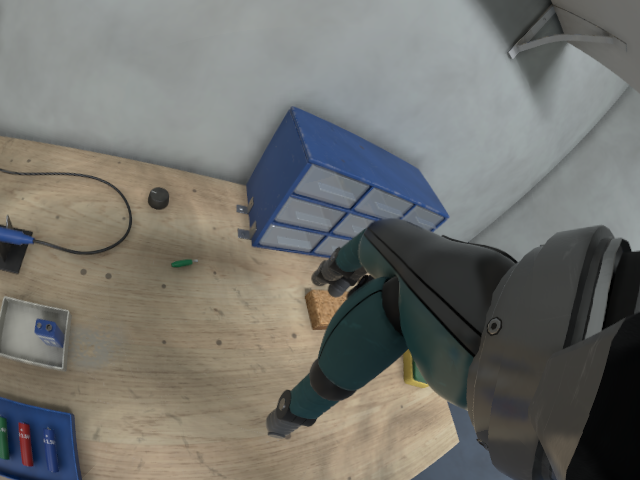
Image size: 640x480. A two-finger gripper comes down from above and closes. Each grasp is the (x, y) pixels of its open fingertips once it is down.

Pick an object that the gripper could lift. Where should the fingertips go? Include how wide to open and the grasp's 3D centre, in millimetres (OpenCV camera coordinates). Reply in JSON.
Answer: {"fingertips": [[39, 447], [66, 451]], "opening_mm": 36, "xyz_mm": [-278, 218, 119]}

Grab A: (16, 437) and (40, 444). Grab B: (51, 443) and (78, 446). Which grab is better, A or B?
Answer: A

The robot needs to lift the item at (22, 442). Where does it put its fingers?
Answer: [[15, 440], [41, 447]]

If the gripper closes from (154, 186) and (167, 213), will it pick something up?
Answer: Yes

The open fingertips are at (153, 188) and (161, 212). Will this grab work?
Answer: Yes

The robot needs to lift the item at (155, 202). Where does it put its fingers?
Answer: [[142, 197], [174, 203]]

